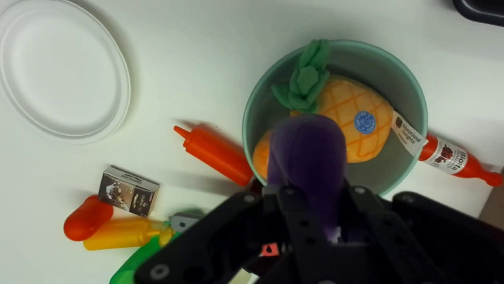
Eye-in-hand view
- Quick check: how far is the yellow bottle @ (120,233) from the red bottle @ (218,156)? Measure in inches.
= 7.6
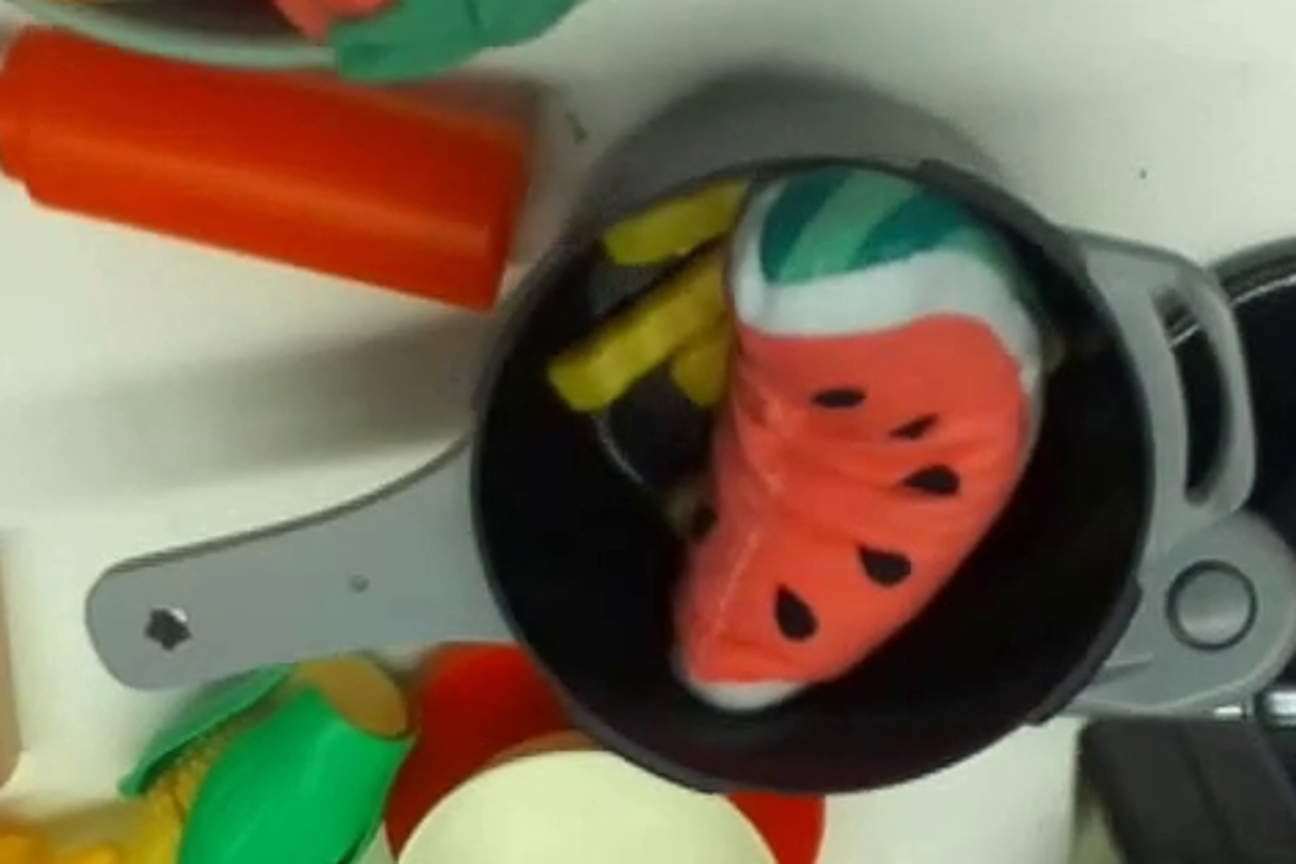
- Quick check: how far is the plush watermelon slice @ (859,488) from the black pot @ (559,573)? Measure in inches.
= 2.3
